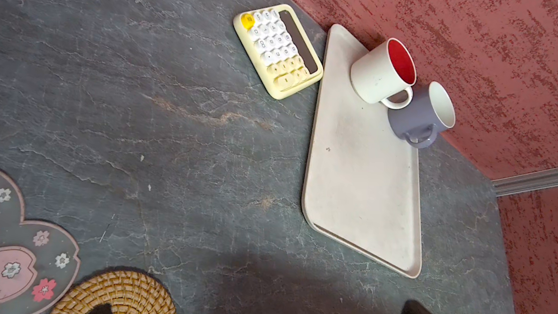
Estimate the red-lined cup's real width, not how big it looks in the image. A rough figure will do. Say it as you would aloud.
One hundred twelve millimetres.

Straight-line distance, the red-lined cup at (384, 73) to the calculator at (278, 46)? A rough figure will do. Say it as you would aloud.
One hundred ninety-five millimetres.

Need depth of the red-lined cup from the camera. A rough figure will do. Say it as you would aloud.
Four hundred ninety millimetres.

